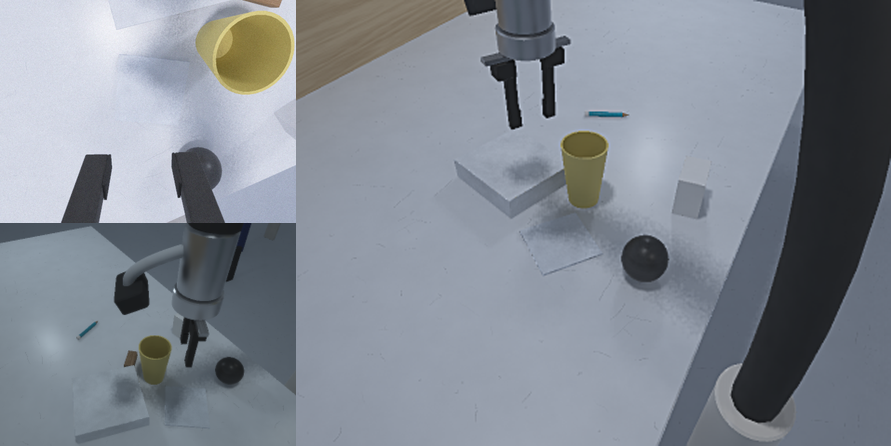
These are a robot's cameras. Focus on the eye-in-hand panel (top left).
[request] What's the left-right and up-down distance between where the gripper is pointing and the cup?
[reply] 0.125 m to the right and 0.030 m up
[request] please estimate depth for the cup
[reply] ~0.268 m
